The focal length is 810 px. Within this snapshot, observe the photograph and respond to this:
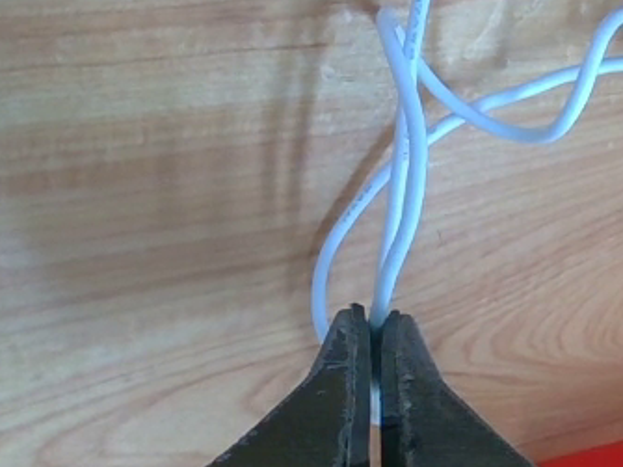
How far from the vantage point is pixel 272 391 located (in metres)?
0.175

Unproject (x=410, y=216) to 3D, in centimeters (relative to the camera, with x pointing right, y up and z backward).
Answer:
(1.8, 0.3, -14.7)

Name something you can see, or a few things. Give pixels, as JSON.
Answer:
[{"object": "doubled white cable", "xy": [400, 183]}]

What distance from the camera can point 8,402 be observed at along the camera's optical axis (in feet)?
0.520

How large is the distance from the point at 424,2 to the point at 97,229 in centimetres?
7.1

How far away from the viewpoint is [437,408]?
99mm

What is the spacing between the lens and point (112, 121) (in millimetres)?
140

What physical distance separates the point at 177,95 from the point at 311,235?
0.126ft

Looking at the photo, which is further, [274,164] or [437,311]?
[437,311]

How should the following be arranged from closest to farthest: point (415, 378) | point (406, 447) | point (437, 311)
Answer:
point (406, 447)
point (415, 378)
point (437, 311)

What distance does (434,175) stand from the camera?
161 mm

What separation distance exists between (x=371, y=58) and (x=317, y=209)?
1.22 inches

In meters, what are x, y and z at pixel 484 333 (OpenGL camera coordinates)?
(0.040, -0.023, -0.184)

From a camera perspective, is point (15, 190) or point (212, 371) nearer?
point (15, 190)

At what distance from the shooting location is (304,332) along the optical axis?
17.0 centimetres

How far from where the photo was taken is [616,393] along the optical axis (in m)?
0.206

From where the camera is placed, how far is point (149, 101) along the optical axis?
0.140 meters

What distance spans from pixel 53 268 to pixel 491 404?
10.8 cm
